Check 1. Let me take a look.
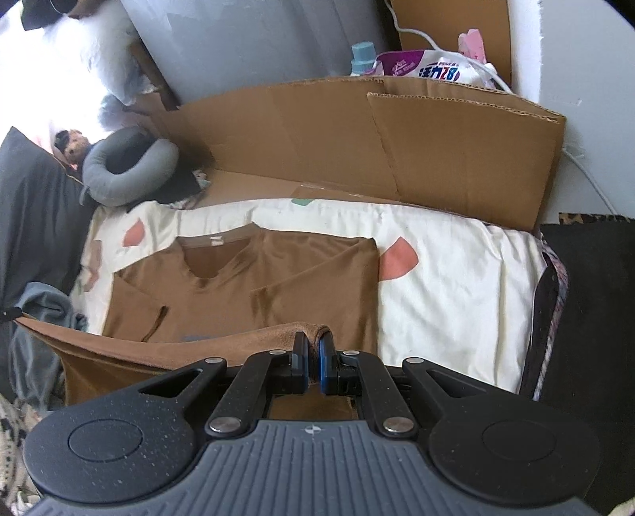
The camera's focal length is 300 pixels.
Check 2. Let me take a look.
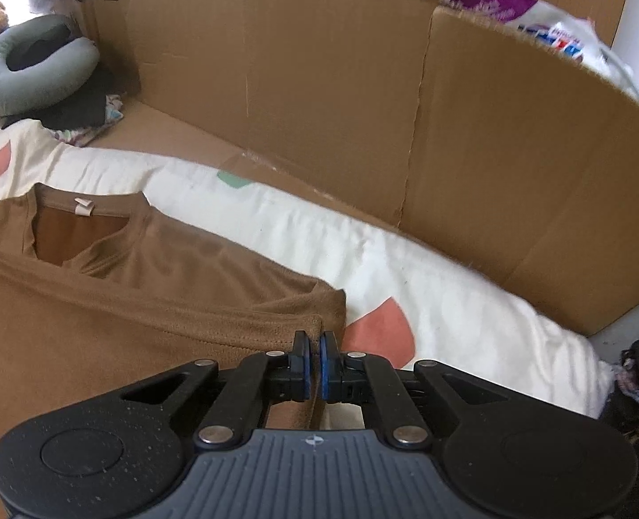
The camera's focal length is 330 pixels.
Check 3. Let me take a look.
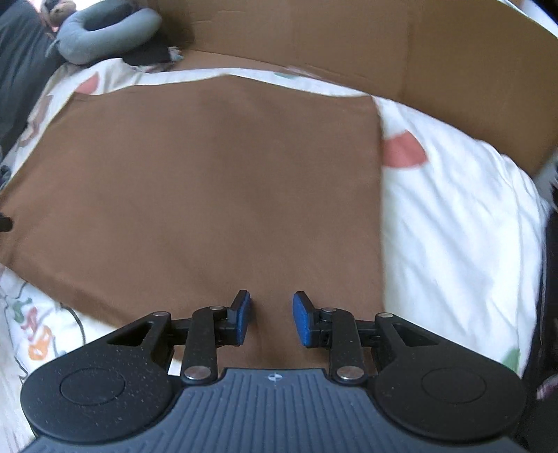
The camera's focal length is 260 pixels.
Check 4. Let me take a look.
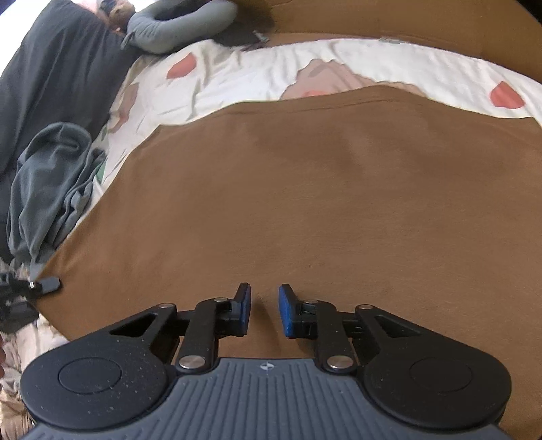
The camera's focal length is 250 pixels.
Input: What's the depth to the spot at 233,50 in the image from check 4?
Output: around 45.6 cm
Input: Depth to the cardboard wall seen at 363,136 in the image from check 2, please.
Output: around 26.4 cm
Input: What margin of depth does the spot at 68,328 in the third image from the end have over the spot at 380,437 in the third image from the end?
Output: around 16.2 cm
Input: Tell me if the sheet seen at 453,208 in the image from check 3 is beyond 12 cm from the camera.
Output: yep
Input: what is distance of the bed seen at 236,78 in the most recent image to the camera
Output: around 38.0 cm
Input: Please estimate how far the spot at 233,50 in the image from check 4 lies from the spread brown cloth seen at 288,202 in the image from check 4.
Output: around 45.8 cm
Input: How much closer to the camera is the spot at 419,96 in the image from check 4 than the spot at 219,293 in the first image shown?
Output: 26.1 cm
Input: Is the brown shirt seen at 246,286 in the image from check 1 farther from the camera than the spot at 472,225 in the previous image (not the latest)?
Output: yep
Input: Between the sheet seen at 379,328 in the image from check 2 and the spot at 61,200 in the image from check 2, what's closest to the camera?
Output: the sheet seen at 379,328 in the image from check 2
